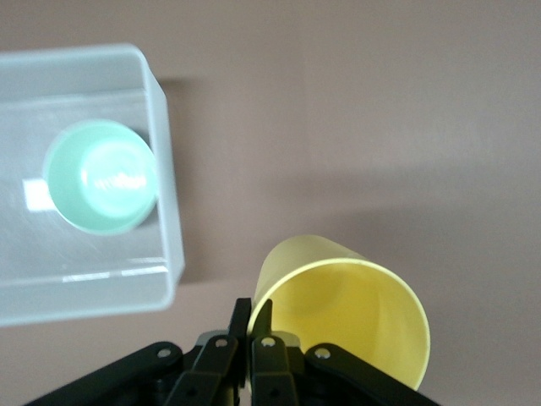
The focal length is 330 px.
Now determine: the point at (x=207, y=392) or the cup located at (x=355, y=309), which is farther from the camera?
cup located at (x=355, y=309)
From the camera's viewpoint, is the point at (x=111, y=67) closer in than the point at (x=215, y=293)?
yes
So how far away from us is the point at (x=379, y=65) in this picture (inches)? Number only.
15.8
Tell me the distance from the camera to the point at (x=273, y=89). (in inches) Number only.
15.6
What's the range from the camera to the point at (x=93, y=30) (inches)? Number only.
15.0
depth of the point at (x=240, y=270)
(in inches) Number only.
16.1
